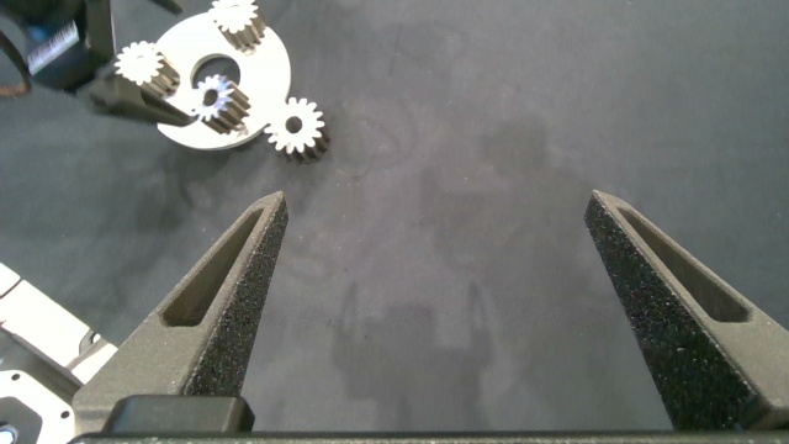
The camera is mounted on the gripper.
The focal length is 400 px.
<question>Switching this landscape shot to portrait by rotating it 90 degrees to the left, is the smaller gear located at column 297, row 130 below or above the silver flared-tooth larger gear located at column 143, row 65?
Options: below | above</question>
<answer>above</answer>
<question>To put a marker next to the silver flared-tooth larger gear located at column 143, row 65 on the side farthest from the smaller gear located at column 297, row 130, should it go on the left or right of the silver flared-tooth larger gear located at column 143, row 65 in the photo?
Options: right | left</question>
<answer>left</answer>
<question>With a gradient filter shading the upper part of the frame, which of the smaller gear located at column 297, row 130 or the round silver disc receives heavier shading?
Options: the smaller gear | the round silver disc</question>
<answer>the round silver disc</answer>
